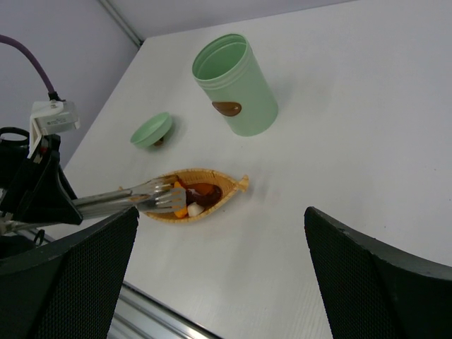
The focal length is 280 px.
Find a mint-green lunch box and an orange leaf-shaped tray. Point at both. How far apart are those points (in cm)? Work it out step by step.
Mint-green lunch box: at (236, 87), depth ≈ 44.2 cm
Orange leaf-shaped tray: at (229, 182), depth ≈ 45.9 cm
Difference across the image ≈ 15.2 cm
Depth difference = 45.9 − 44.2 = 1.7 cm
Total distance = √(difference across the image² + depth difference²) = √(15.2² + 1.7²) = 15.3 cm
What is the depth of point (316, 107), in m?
0.504
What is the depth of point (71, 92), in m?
0.852
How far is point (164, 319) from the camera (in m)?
0.440
